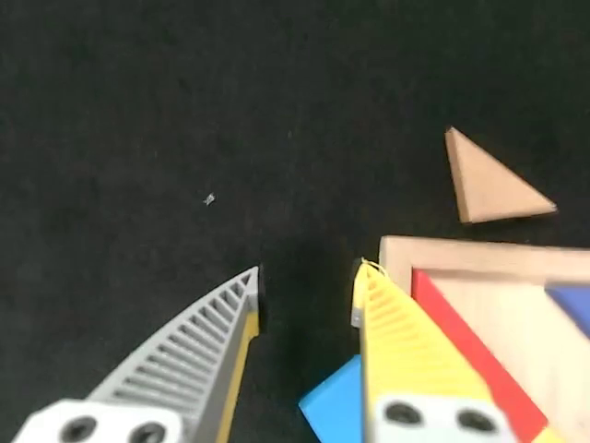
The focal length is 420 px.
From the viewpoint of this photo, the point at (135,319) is 5.8 inches away.
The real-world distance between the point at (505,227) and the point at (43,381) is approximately 6.9 inches.
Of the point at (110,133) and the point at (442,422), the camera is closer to the point at (442,422).
